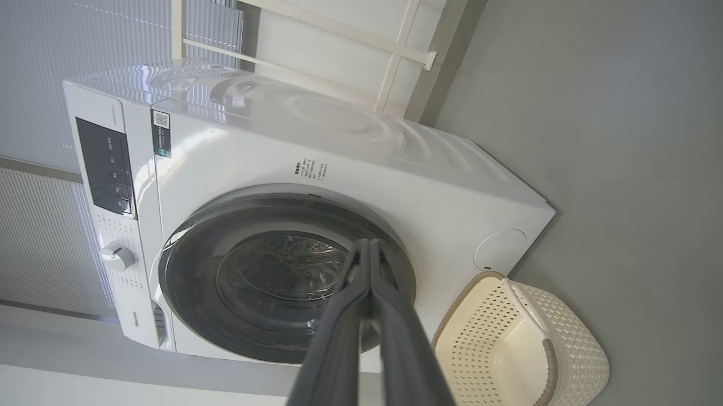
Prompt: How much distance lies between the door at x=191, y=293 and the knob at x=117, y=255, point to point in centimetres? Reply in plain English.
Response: I get 14.2 cm.

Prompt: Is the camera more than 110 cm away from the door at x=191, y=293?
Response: No.

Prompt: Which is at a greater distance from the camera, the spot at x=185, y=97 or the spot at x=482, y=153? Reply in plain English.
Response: That's the spot at x=482, y=153.

